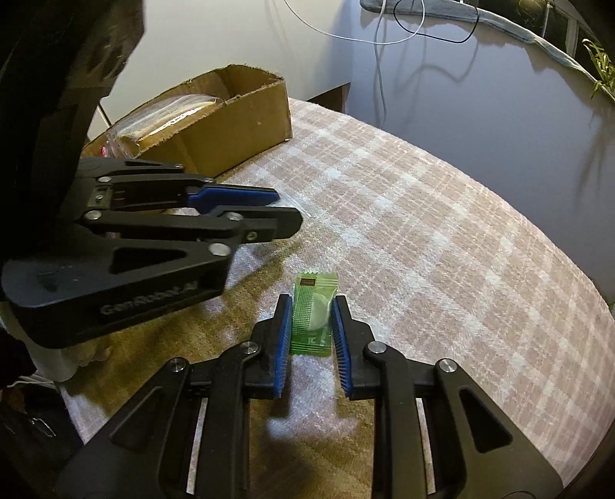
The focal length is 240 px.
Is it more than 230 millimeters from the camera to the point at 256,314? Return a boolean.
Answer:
false
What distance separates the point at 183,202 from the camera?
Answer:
roughly 125 millimeters
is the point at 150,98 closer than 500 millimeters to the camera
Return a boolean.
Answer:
true
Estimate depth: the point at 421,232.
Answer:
roughly 151 millimeters
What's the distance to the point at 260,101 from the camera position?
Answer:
roughly 168 millimeters
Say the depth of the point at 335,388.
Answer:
roughly 106 millimeters
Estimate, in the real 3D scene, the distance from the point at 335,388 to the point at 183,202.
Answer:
roughly 134 millimeters
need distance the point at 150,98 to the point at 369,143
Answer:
roughly 354 millimeters
